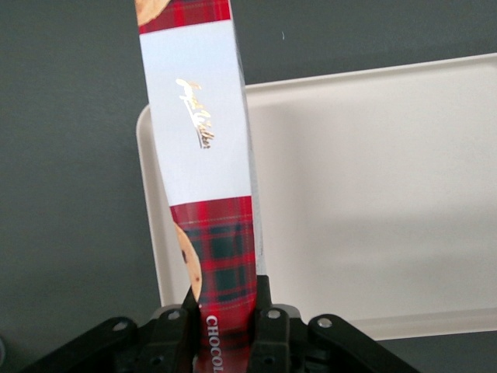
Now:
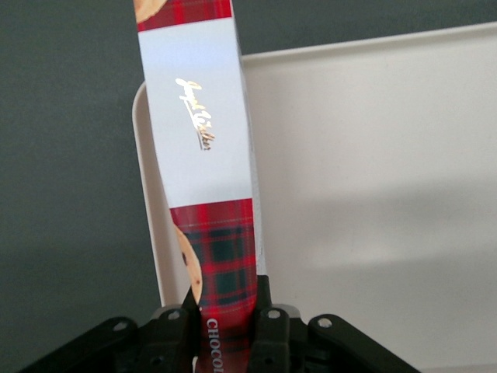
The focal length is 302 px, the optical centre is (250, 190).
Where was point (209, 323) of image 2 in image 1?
moved
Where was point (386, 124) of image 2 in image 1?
[318, 132]
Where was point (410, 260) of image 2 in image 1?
[340, 231]
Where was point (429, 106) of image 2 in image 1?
[348, 119]
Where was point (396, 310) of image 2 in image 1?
[331, 269]
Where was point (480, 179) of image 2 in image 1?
[388, 171]
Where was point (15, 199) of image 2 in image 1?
[56, 188]
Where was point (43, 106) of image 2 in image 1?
[77, 122]
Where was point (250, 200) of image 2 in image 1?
moved
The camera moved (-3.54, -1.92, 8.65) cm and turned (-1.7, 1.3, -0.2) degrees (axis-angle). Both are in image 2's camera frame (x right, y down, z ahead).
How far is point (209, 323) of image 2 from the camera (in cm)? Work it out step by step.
Match in image 1: it moved, so can't triangulate
Estimated depth ≈ 11.5 cm
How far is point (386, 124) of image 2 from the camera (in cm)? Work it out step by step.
Match in image 1: (318, 132)
Lens distortion: small
With the camera's turn undone = (318, 132) rotated by (1.7, -1.3, 0.2) degrees = (311, 123)
Disparity in x = 311 - 386 = -75 px
Pixels from centre = 311 - 250 = 61 px
Depth = (focal length · move right - pixels from centre · move ahead) / disparity = (302 · (-3.54) - 61 · 8.65) / (-75) = (-1069.08 - 527.65) / (-75) = -1596.73 / (-75) = 21.3 cm
